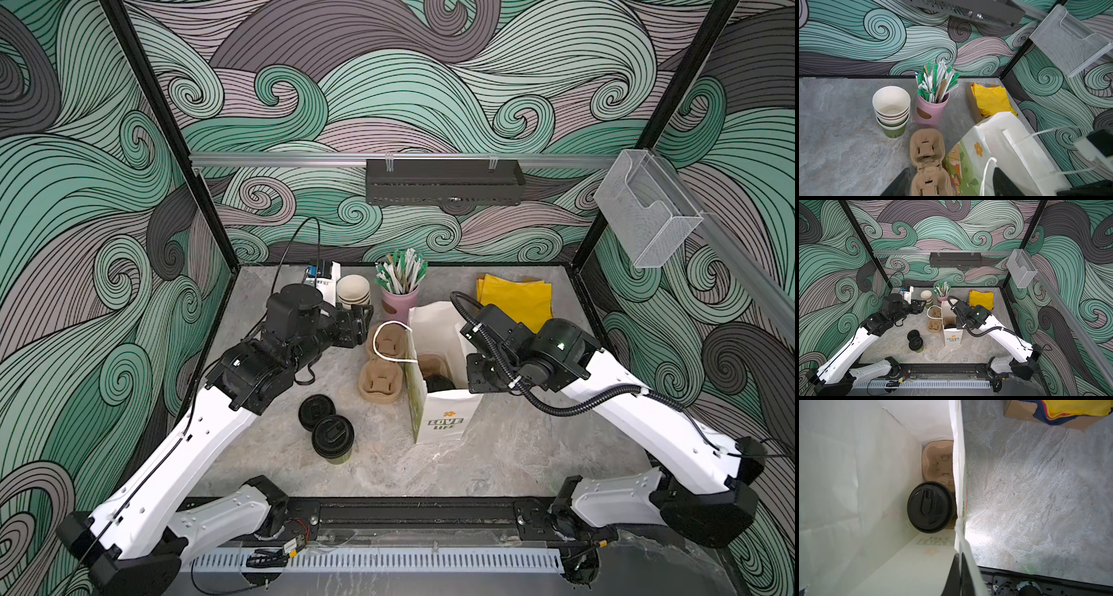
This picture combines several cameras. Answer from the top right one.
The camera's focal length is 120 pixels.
<question>Please tell me the depth of the spot at (839, 92) as seen from the camera. Tell me briefly.</question>
<answer>Somewhere near 43.8 centimeters.</answer>
<question>The brown carriers at pixel (929, 179) is how far from the camera? Tell me briefly.</question>
<answer>It's roughly 34.9 centimeters from the lens.</answer>
<question>How far off is the spot at (1030, 71) from whoever took this picture? Tell me briefly.</question>
<answer>Depth: 76.5 centimeters.</answer>
<question>What's farther from the viewpoint: the spot at (1019, 183) or the spot at (847, 60)? Tell me briefly.</question>
<answer>My answer is the spot at (847, 60).</answer>
